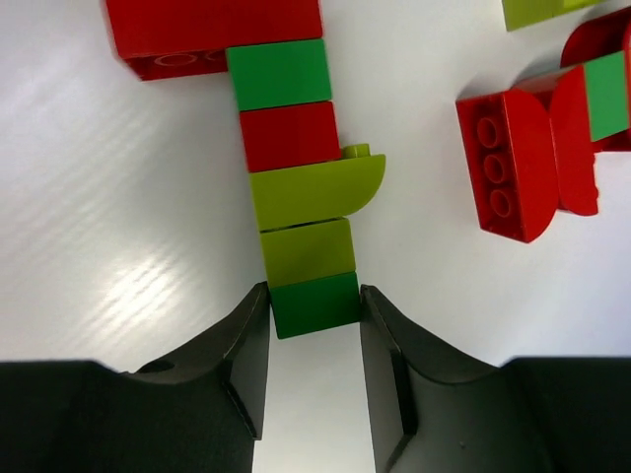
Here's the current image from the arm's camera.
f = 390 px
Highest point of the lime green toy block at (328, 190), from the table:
1.5 in
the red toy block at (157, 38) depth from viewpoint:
4.4 in
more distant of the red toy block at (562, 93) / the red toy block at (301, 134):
The red toy block at (562, 93)
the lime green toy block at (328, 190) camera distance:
5.1 in
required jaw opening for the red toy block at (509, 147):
1.4 in
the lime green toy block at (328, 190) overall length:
1.7 in
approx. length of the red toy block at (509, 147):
2.4 in
